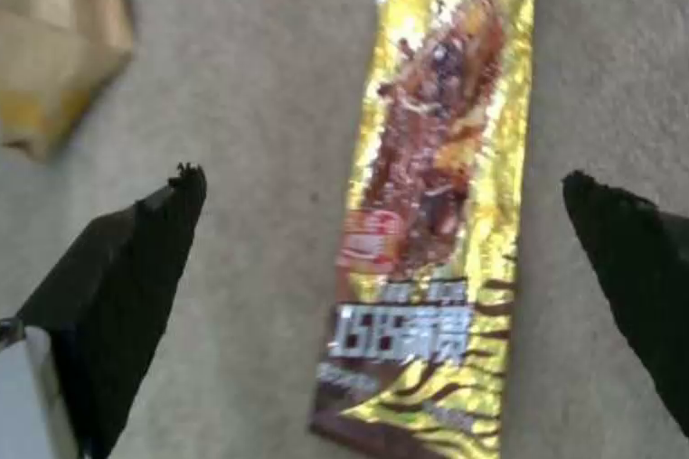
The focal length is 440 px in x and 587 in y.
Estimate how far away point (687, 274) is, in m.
0.082
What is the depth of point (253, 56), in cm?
22.2
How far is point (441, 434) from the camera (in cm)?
15.5
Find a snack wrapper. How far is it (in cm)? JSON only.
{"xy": [411, 370], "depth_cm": 16.1}
